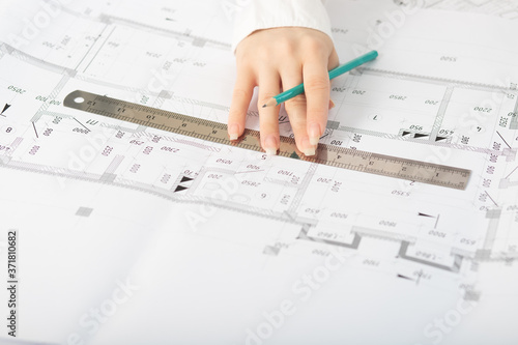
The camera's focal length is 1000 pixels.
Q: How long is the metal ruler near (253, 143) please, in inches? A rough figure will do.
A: 12 in
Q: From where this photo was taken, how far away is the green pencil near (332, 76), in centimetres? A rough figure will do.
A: 78 cm
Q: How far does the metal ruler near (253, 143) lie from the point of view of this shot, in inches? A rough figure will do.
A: 30 in
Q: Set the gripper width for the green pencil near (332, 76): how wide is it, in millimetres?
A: 6 mm
